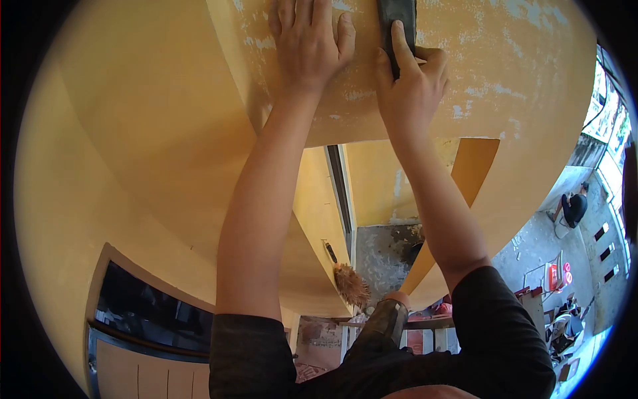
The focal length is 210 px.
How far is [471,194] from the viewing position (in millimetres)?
397

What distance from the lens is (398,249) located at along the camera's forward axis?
2441 millimetres

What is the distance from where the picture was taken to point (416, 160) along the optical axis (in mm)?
227

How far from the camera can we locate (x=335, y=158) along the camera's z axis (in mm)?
1517

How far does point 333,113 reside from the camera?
29.1 cm

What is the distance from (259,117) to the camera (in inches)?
10.61

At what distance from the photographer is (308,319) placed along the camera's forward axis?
6.809 ft

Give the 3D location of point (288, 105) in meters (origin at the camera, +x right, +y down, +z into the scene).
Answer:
(-0.044, -0.103, 0.217)

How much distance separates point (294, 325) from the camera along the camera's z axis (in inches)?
74.05

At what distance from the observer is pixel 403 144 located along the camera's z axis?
0.23 metres
